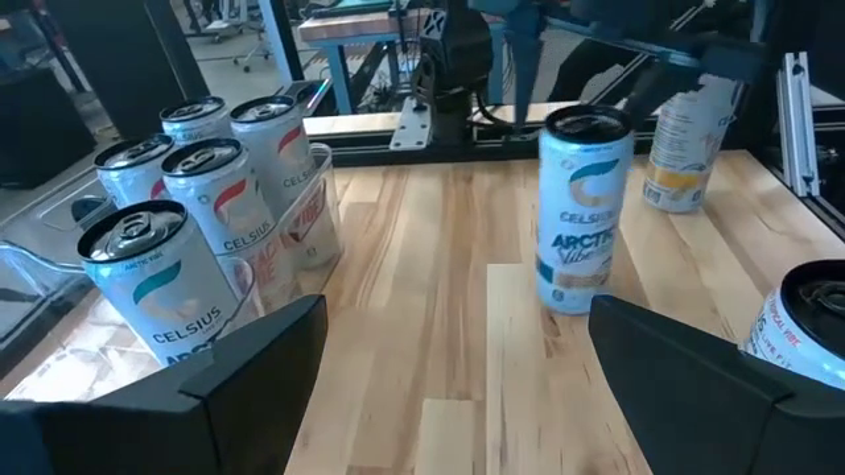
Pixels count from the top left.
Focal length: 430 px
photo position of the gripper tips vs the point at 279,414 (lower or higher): Higher.
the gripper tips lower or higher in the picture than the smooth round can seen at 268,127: Lower.
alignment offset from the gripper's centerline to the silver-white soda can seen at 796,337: 4.4 in right, 0.9 in down.
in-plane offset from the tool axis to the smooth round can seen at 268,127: 5.3 in left, 1.0 in up.
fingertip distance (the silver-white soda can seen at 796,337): 4.6 in.
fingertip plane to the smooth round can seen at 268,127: 9.9 in.
